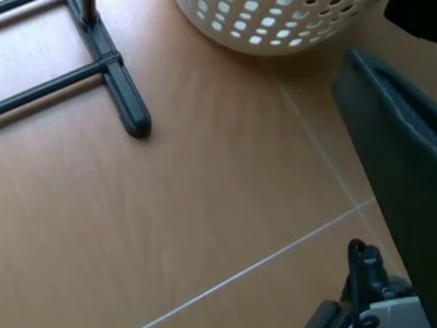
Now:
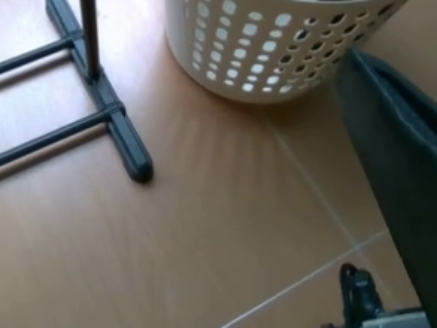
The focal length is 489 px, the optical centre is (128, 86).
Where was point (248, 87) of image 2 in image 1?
[255, 39]
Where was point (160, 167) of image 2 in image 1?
[158, 122]
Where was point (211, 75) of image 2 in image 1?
[216, 25]
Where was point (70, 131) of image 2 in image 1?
[64, 83]
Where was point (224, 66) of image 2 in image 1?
[232, 17]
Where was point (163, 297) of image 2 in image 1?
[159, 255]
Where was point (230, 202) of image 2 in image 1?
[230, 159]
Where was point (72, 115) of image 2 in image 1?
[65, 64]
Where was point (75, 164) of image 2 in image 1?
[69, 117]
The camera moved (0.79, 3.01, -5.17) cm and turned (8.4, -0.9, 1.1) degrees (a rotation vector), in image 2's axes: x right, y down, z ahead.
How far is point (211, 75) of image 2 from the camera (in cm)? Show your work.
Same point in image 1: (216, 25)
Lens distortion: small
Corrected for the turn = (216, 25) rotated by (-8.4, 0.9, -1.1) degrees = (223, 95)
Parallax in y = 95 - 75 = 20 px
Pixels from centre = 95 - 86 = 9 px
Depth = (focal length * move down - pixels from centre * move ahead) / parallax = (489 * 3.01 - 9 * (-5.17)) / 20 = (1471.89 - (-46.53)) / 20 = 1518.42 / 20 = 75.9 cm
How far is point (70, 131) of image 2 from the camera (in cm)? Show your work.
Same point in image 1: (64, 83)
Lens distortion: small
Corrected for the turn = (64, 83) rotated by (-8.4, 0.9, -1.1) degrees = (72, 156)
Parallax in y = 156 - 131 = 25 px
Pixels from centre = 156 - 86 = 70 px
Depth = (focal length * move down - pixels from centre * move ahead) / parallax = (489 * 3.01 - 70 * (-5.17)) / 25 = (1471.89 - (-361.9)) / 25 = 1833.79 / 25 = 73.4 cm
